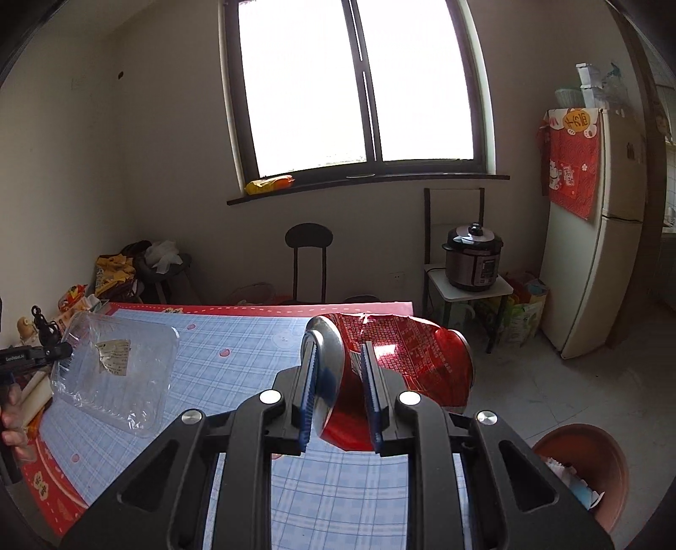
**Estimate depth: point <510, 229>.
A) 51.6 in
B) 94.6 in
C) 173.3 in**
A

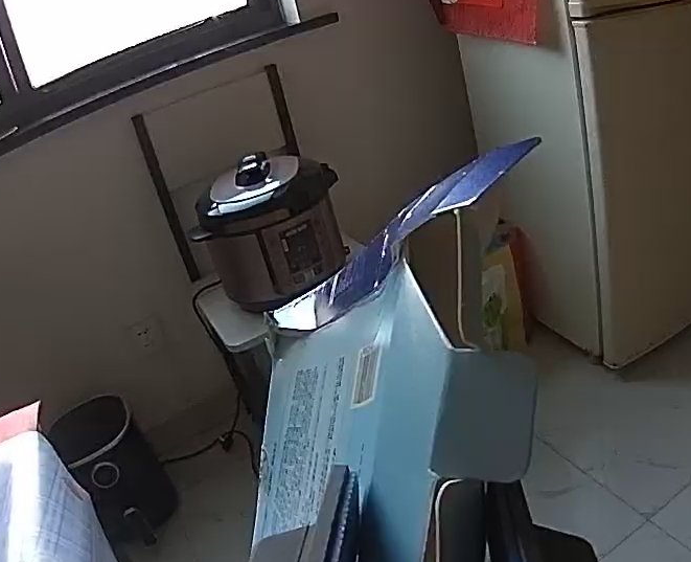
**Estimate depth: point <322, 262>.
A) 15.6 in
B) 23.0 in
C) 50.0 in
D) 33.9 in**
C

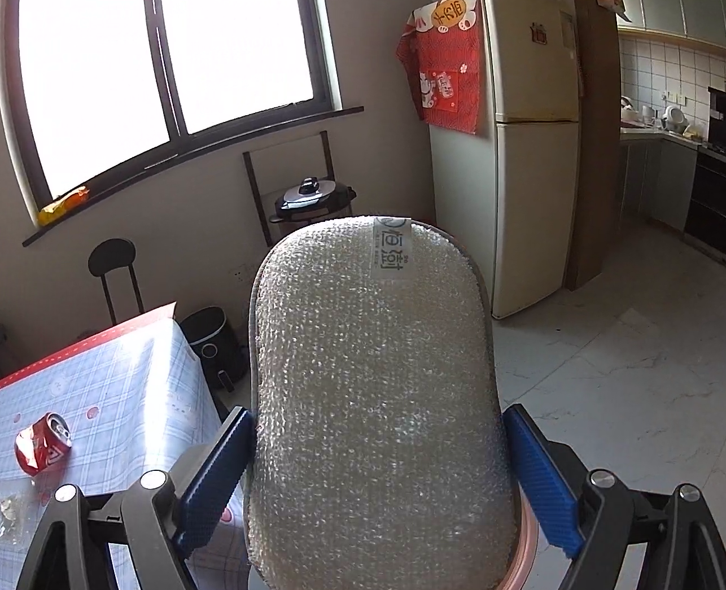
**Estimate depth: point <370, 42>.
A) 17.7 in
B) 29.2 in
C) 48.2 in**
C

